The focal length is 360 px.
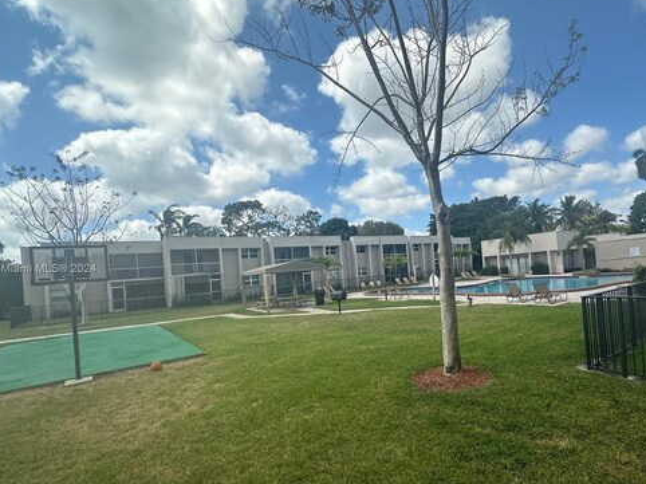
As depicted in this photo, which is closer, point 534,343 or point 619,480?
point 619,480

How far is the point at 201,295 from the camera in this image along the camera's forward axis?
32554 mm

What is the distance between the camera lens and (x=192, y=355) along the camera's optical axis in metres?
9.22

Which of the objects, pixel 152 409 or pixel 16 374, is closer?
pixel 152 409

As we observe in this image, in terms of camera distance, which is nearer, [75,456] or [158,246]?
[75,456]

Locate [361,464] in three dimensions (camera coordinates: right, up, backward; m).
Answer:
(0.36, -2.07, -3.13)

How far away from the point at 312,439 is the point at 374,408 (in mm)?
957

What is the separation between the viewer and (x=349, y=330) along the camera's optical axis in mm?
10562

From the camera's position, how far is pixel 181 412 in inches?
206

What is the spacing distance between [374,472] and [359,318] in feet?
33.2

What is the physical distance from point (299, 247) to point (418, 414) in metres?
35.3

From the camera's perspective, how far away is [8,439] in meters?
4.97

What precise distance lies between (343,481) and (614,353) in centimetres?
459

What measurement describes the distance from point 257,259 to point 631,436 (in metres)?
35.2

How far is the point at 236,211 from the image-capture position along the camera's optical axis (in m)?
60.1

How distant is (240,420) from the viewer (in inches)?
181

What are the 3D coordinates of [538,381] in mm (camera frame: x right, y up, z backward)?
(2976, -1939, -4548)

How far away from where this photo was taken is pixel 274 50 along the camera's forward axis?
6274 millimetres

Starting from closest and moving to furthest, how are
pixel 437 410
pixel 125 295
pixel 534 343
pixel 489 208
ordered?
pixel 437 410
pixel 534 343
pixel 125 295
pixel 489 208

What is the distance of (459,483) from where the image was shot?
2.67 meters

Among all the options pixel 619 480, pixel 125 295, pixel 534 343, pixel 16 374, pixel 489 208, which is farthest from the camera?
pixel 489 208

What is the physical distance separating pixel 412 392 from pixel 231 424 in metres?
2.43

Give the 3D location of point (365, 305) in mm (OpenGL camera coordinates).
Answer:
(2332, -3482, -18863)
